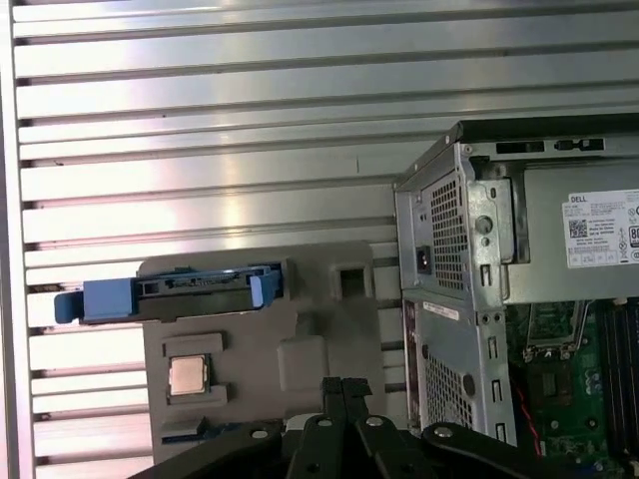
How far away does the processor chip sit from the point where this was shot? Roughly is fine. Approximately 0.35 m
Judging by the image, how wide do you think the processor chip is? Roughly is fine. Approximately 0.03 m
